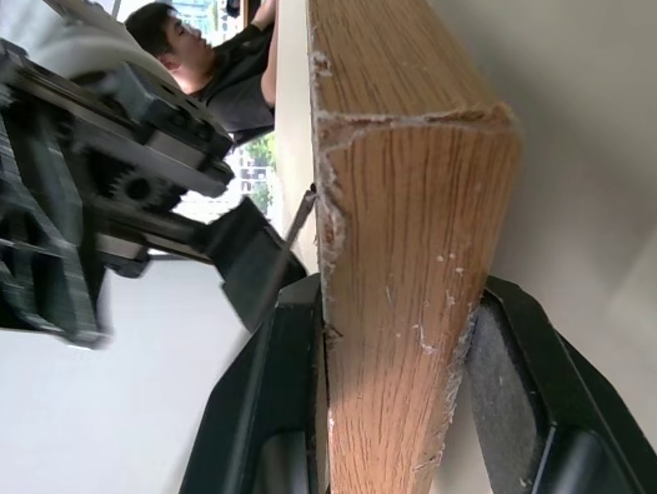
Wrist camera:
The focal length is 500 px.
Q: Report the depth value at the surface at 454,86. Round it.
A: 3 in
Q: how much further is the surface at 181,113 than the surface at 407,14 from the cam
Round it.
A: 2 in
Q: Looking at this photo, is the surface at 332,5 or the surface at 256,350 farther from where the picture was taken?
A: The surface at 332,5
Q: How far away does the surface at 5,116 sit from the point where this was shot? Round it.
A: 5 in
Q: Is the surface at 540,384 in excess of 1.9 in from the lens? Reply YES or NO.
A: YES
